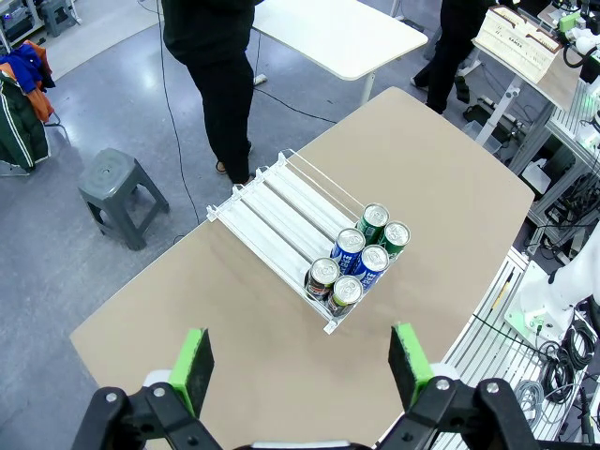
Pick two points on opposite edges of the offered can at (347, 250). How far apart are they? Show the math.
Actual size ≈ 4.6 cm
Opposite edges: (335, 244), (357, 256)
Size in pixels = √((357 - 335)² + (256 - 244)²) = 25 px
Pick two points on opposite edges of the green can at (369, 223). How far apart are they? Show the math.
Actual size ≈ 4.4 cm
Opposite edges: (360, 218), (381, 229)
Size in pixels = √((381 - 360)² + (229 - 218)²) = 24 px
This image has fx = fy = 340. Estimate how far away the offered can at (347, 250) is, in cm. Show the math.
Depth = focal length · actual size / size in pixels = 340 · 4.6 / 25 = 62.6 cm
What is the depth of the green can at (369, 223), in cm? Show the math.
Depth = focal length · actual size / size in pixels = 340 · 4.4 / 24 = 62.3 cm
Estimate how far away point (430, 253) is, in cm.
76.2
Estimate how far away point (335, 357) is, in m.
0.638
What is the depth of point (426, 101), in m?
2.404
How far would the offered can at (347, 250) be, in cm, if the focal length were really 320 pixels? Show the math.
Depth = focal length · actual size / size in pixels = 320 · 4.6 / 25 = 58.9 cm
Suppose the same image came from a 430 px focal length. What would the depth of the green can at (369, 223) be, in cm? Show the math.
Depth = focal length · actual size / size in pixels = 430 · 4.4 / 24 = 78.8 cm
